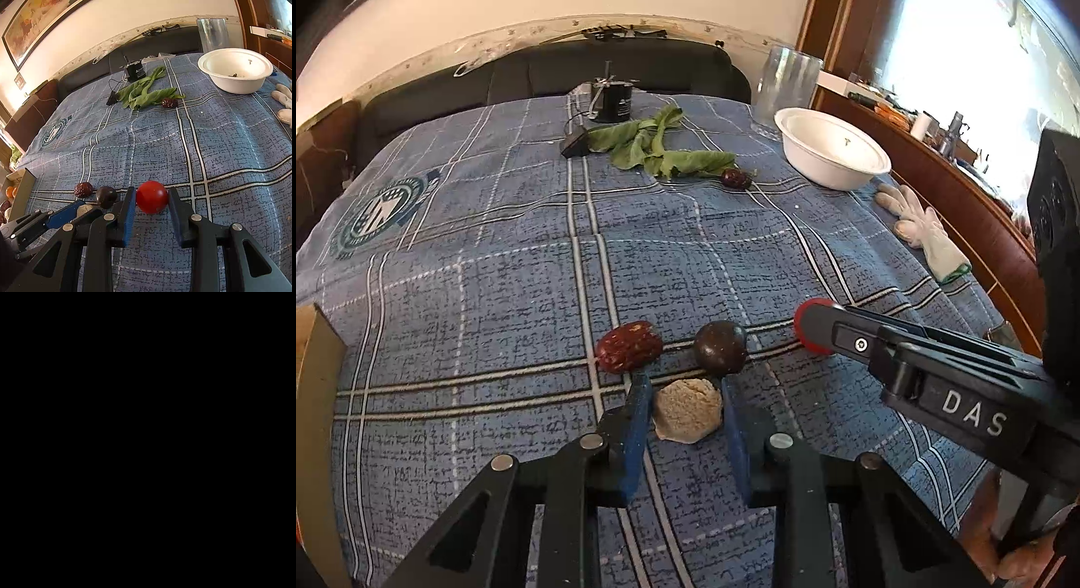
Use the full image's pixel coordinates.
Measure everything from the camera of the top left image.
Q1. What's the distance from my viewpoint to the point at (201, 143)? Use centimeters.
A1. 14.7

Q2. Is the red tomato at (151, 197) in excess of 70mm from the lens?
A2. yes

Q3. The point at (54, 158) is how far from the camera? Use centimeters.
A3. 23.5

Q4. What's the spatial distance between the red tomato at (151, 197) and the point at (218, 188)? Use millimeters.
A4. 65

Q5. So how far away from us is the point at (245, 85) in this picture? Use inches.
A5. 6.4

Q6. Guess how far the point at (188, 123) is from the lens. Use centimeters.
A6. 17.7

